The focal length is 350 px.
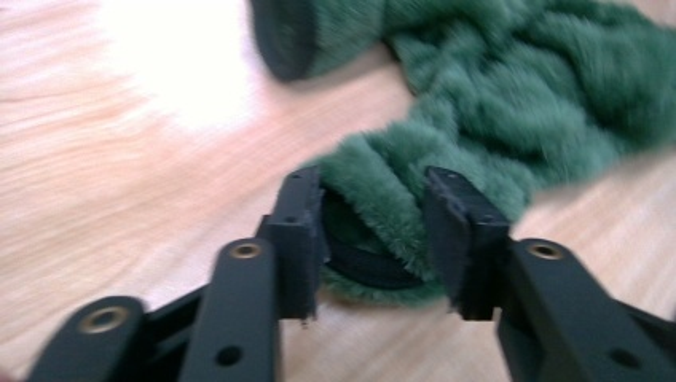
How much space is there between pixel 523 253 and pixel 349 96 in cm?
10.6

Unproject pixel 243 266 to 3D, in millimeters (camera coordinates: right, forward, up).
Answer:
(-18, 67, -15)

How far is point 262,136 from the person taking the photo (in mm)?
139

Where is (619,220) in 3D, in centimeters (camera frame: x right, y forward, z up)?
(11.0, 13.4, -1.1)

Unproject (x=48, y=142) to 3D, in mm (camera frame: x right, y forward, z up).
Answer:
(-109, 129, 18)

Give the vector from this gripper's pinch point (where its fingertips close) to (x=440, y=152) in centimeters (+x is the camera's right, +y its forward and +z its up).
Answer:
(2.5, 0.2, 2.1)

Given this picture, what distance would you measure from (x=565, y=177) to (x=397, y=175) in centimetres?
7.5

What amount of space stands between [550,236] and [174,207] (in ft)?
0.44

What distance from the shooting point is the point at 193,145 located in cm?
13.4

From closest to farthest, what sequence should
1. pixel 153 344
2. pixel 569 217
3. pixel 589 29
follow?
pixel 153 344 → pixel 569 217 → pixel 589 29

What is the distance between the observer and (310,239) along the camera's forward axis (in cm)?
7.5

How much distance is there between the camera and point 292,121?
0.473 ft

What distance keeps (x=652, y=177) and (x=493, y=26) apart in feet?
0.31

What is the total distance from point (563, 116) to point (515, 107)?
0.059ft

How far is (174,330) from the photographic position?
66mm

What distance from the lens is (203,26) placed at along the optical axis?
0.17m

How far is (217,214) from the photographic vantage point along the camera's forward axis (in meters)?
0.12

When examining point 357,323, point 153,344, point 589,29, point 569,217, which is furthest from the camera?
point 589,29

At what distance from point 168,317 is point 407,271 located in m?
0.06

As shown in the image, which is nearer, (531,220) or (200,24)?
(531,220)

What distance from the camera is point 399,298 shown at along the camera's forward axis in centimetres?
9.6

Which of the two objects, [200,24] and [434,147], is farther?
[200,24]

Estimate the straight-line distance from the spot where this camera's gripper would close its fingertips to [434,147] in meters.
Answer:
0.03

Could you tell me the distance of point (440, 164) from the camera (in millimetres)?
113

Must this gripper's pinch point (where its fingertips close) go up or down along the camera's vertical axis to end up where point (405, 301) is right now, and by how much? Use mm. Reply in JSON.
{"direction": "down", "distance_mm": 23}

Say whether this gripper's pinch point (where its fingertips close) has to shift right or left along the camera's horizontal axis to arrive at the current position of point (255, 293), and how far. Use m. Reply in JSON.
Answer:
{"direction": "left", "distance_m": 0.024}
